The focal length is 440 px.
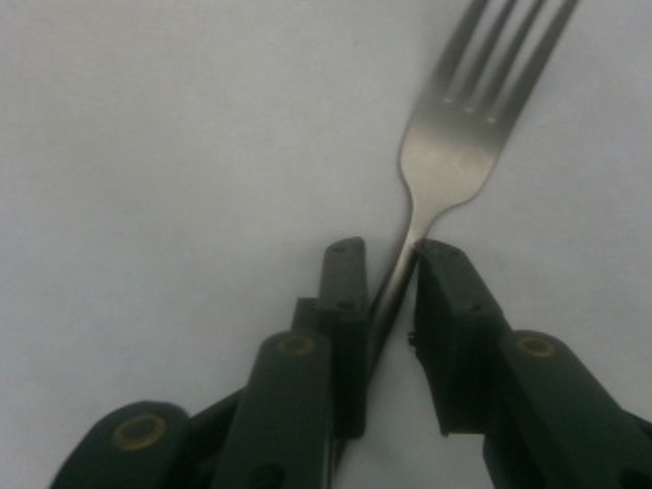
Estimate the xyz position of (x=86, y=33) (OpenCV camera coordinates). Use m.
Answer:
(-0.058, -0.051, 0.111)

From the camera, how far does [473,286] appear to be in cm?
7.5

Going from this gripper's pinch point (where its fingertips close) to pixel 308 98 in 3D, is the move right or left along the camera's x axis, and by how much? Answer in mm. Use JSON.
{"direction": "left", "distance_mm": 20}

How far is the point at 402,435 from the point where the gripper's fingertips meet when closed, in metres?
0.042

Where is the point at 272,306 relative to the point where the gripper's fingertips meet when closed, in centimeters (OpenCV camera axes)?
(-2.9, 0.9, 0.0)

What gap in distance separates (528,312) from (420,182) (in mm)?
44

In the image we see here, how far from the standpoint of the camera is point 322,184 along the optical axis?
0.111 m

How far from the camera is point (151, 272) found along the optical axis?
0.367 feet

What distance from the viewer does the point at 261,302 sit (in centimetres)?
11.2

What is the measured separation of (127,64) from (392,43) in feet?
0.214

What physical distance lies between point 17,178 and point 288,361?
91mm

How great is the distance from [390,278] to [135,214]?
2.52 inches

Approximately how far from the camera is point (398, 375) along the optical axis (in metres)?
0.112

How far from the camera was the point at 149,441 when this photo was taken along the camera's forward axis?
53 millimetres

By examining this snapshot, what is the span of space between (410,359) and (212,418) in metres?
0.062

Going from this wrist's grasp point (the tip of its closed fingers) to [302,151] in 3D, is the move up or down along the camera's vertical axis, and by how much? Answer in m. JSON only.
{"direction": "up", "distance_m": 0.030}

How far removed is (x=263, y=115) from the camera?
0.362ft

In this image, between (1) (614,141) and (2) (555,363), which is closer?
(2) (555,363)

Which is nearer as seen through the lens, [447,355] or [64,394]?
[447,355]

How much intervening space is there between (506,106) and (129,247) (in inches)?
3.94

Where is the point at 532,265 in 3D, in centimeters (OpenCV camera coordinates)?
(5.3, 0.5, 11.0)

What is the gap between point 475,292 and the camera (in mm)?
73

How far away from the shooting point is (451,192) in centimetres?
10.9

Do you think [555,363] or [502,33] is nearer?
[555,363]

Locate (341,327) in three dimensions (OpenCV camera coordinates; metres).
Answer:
(0.003, 0.013, 0.070)
